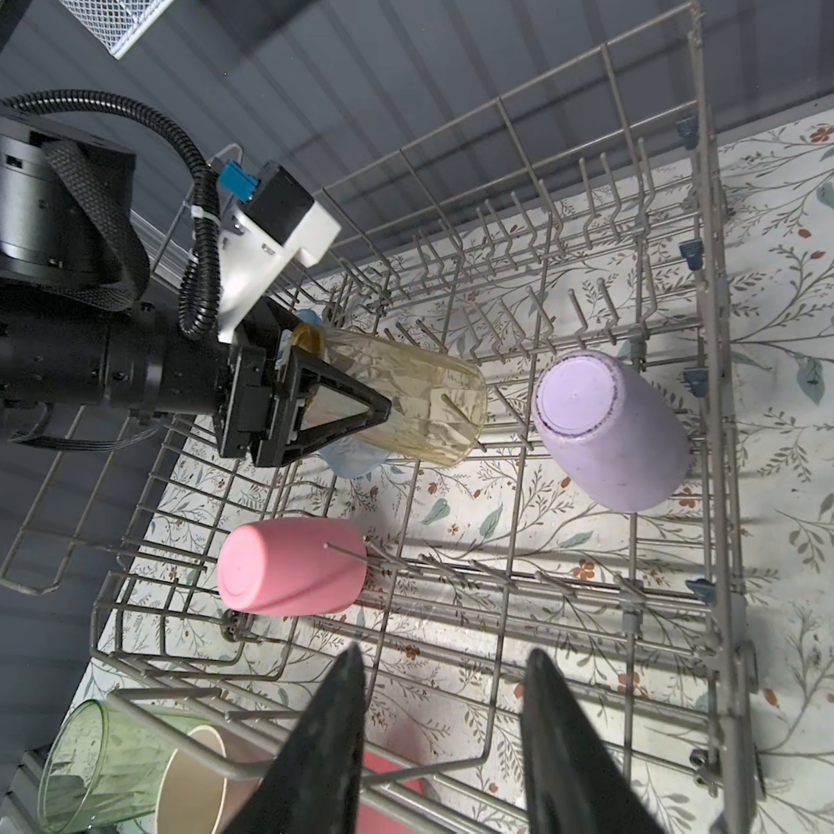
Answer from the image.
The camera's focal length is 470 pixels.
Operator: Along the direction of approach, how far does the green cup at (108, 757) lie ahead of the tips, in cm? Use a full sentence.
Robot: The remaining forward travel before the fingers are even with the green cup at (108, 757) is 14.4 cm.
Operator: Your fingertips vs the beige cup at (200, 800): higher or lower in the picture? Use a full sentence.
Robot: The fingertips are higher in the picture.
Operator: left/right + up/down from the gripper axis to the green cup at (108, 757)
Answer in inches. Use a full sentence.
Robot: It's 10.3 in left and 11.6 in down in the gripper's frame.
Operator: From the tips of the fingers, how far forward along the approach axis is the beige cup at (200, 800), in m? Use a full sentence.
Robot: Projected onto the approach axis, the distance from the fingertips to the beige cup at (200, 800) comes to 0.134 m.
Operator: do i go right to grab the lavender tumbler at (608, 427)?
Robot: yes
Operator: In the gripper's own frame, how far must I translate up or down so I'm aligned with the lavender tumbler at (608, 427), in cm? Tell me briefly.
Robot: Move the gripper 2.5 cm down.
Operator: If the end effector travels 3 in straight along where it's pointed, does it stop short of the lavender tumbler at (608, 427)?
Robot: yes
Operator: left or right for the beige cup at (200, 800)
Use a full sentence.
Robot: Compared with the jaws, the beige cup at (200, 800) is off to the left.
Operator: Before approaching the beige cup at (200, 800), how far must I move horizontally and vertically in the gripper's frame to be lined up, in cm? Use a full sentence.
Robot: It's 19.3 cm left and 33.0 cm down in the gripper's frame.
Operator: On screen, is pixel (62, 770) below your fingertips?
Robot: Yes.
